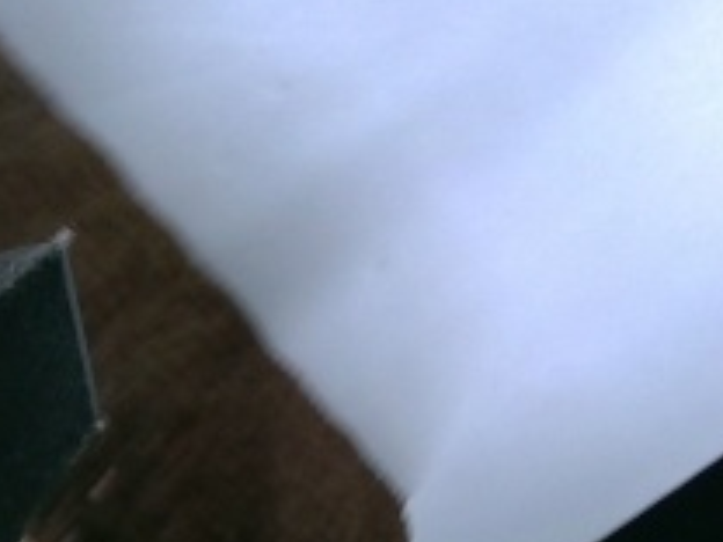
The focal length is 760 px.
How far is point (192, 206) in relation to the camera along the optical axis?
0.718ft

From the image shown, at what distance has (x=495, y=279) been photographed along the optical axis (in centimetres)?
21.8

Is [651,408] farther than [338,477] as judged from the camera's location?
Yes

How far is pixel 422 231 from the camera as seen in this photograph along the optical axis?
8.50 inches

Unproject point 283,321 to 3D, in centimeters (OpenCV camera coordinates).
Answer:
(-2.2, 1.5, 22.5)

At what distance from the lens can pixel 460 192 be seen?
8.39 inches

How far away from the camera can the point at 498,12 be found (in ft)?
0.662

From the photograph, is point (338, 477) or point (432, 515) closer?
point (338, 477)

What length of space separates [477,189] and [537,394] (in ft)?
0.213

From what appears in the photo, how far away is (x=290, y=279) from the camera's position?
0.222 metres

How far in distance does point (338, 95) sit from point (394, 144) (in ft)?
0.065

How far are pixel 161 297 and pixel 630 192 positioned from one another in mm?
130

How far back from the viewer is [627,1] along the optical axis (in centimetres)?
19.9

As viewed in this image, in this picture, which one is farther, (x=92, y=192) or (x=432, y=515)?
(x=432, y=515)

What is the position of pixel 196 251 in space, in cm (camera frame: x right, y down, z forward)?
(-4.7, -0.5, 22.2)

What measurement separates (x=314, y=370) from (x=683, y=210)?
0.384ft

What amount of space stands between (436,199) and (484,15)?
0.166ft

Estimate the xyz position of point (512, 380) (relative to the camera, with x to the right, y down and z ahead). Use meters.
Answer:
(0.046, 0.033, 0.224)

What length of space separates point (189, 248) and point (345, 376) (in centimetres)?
5.9

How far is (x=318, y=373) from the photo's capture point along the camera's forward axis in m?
0.228

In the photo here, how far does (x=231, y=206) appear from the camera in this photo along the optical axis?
21.8cm
